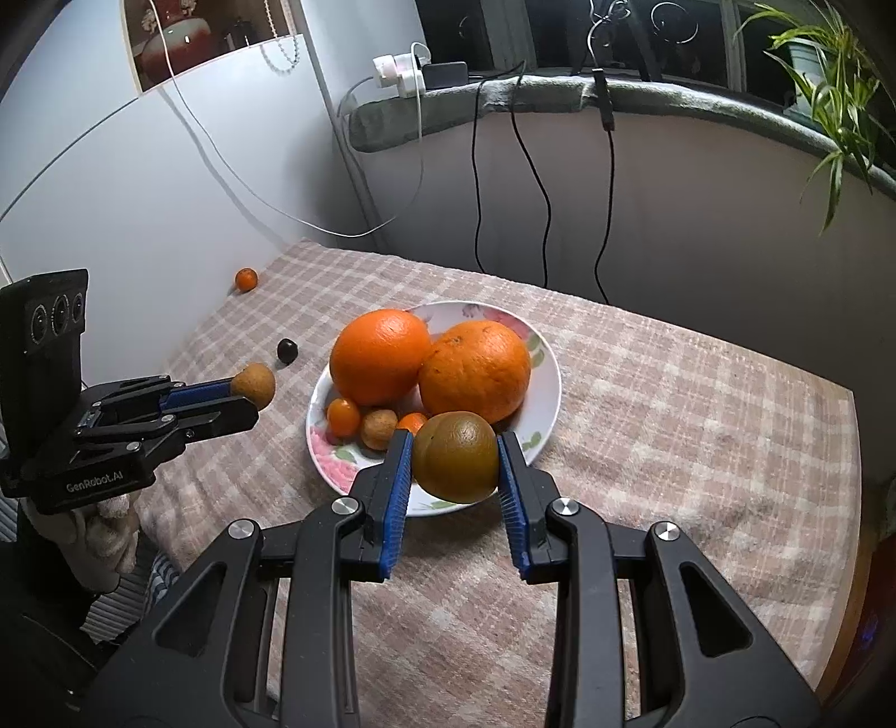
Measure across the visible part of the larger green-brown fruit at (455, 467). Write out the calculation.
Real span ≈ 3.1 cm
Edges: (455, 411), (455, 503)
Span in pixels = 503 - 411 = 92 px
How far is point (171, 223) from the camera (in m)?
0.365
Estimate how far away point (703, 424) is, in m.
0.193
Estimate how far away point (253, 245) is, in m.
0.500
